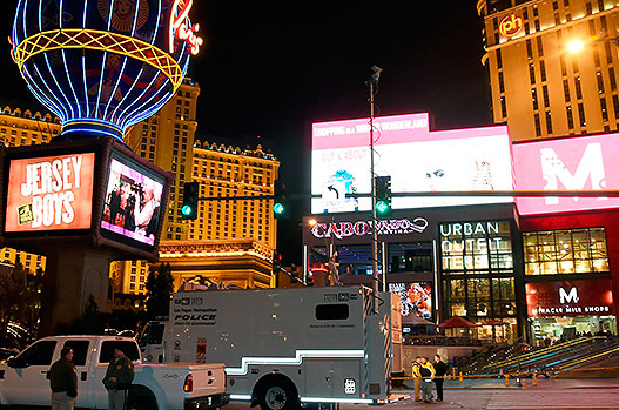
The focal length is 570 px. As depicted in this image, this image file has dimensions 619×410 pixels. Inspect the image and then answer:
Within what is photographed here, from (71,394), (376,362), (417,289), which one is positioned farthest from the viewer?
(417,289)

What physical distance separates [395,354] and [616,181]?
4820 cm

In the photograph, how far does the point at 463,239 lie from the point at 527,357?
25.2 m

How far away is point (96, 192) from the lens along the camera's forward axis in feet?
103

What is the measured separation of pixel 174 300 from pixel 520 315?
47.0 m

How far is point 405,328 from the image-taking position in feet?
159

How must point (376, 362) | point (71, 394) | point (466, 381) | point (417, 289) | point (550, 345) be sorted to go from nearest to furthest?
point (71, 394), point (376, 362), point (466, 381), point (550, 345), point (417, 289)

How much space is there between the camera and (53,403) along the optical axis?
10656mm

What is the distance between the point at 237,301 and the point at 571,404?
32.7ft

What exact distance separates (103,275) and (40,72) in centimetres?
1217

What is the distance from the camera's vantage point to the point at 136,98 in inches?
1343

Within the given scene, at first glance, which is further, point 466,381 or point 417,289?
point 417,289

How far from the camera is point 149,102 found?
35.3 metres

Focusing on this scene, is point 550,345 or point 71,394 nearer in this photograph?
point 71,394

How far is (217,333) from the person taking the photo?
16460 millimetres

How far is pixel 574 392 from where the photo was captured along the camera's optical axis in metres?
21.1

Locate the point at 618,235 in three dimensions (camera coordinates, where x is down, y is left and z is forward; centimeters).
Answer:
(298, -3023, 5524)

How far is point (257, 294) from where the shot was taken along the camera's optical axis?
1633 centimetres

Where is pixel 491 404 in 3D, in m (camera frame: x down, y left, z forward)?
(6.05, -5.53, 17.42)

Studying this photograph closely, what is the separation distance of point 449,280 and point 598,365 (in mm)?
28943

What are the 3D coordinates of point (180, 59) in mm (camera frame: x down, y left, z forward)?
(-9042, 8001, 35485)

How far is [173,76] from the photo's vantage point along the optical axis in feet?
115

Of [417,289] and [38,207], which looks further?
[417,289]
